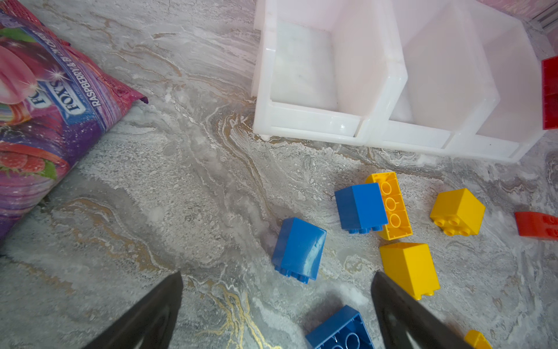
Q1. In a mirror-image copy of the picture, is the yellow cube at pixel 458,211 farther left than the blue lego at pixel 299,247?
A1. yes

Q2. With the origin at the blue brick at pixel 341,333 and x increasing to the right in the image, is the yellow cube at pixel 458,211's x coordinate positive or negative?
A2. positive

